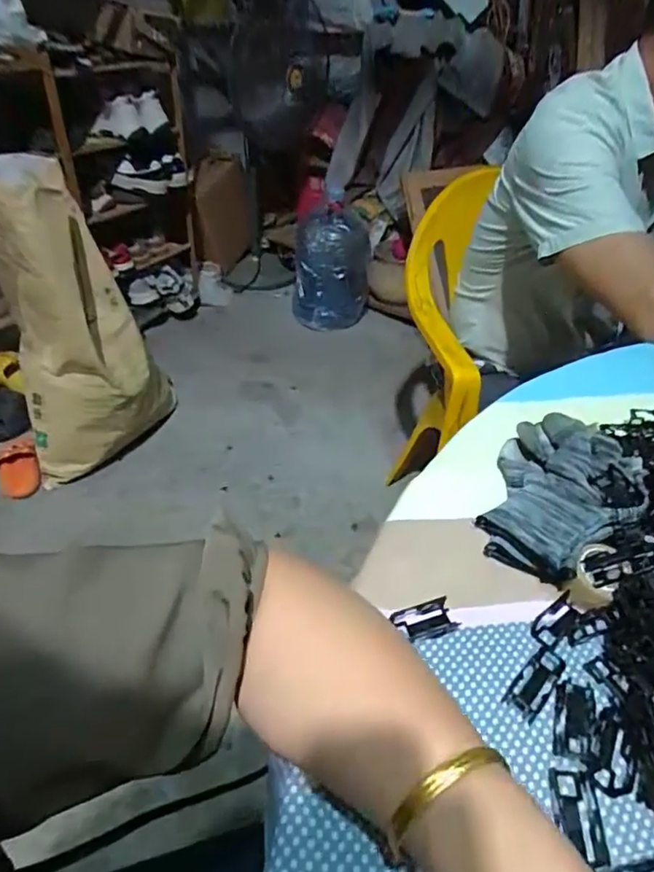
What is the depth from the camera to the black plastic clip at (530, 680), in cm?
30.3
